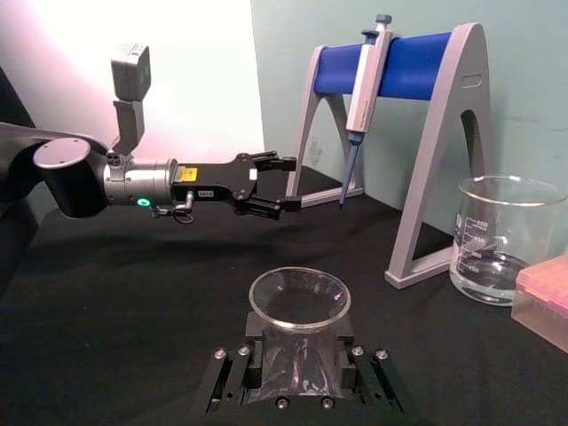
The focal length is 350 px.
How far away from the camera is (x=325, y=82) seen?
0.545 meters

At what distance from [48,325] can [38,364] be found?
6.1 centimetres

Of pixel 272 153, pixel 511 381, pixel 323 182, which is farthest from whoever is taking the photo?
pixel 323 182

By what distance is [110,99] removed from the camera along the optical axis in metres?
0.965

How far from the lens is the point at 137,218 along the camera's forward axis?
2.124 ft

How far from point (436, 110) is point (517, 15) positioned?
0.470 ft

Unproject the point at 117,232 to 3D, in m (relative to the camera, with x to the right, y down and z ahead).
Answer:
(-0.281, 0.034, 0.595)

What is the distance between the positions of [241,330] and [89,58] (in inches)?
35.39

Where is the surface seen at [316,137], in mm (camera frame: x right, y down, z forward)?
(82, -181, 829)

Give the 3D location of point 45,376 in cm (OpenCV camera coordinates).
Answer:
(-21.5, 14.9, 31.6)

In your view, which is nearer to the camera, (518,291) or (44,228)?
(518,291)

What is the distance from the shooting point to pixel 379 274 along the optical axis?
1.418 feet

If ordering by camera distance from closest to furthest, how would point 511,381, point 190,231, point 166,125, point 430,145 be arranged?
point 511,381 < point 430,145 < point 190,231 < point 166,125

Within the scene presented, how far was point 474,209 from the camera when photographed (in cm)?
34.5

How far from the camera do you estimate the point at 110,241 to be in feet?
1.861

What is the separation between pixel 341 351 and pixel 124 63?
29.3 centimetres

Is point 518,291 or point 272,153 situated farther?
point 272,153

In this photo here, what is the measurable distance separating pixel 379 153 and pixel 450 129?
0.903 ft

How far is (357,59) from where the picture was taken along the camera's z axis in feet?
1.548

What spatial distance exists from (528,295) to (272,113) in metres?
0.852

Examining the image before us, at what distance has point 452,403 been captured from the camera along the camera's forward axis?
0.267m

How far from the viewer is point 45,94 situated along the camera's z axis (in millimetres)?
911

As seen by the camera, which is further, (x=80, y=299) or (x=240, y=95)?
(x=240, y=95)
